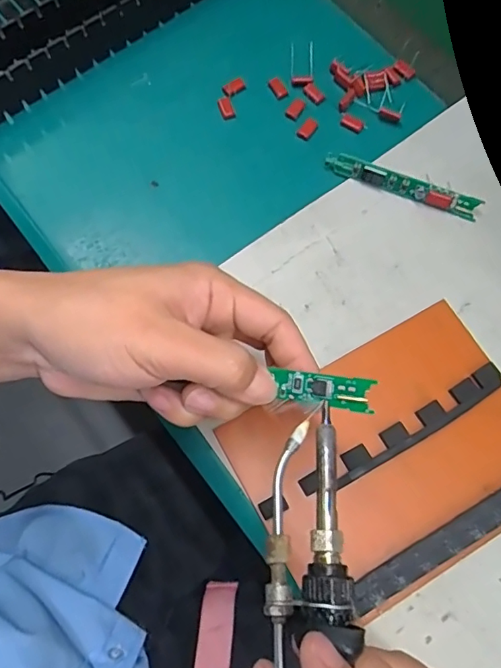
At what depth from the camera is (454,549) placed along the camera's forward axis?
0.284 meters

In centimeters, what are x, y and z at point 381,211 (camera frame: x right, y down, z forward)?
(9.1, -8.5, 35.8)

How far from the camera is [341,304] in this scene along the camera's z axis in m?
0.338

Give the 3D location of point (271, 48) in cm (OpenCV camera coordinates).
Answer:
(1.6, -21.7, 39.0)

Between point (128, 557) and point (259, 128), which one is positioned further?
point (128, 557)

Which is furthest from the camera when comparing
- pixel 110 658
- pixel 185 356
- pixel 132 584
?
pixel 132 584

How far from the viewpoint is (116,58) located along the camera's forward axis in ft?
1.313

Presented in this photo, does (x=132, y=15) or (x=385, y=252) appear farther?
(x=132, y=15)

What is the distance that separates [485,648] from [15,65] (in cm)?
46.2

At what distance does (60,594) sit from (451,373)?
13.29 inches

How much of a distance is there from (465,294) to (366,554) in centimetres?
17.6

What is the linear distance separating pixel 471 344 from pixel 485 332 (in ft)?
0.047

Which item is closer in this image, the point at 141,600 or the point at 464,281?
the point at 464,281

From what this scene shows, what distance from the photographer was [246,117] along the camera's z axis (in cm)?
38.2

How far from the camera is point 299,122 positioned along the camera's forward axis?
0.380 metres

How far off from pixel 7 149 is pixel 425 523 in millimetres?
384

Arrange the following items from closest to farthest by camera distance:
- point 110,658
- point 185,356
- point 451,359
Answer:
point 185,356, point 451,359, point 110,658

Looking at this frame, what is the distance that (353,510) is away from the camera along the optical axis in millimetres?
295

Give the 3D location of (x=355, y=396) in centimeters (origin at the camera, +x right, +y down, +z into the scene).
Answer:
(4.7, 2.8, 22.8)

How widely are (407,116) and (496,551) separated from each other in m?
0.296

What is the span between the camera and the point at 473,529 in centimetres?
28.8

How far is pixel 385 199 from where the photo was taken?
1.182 feet

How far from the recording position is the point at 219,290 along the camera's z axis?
239 millimetres
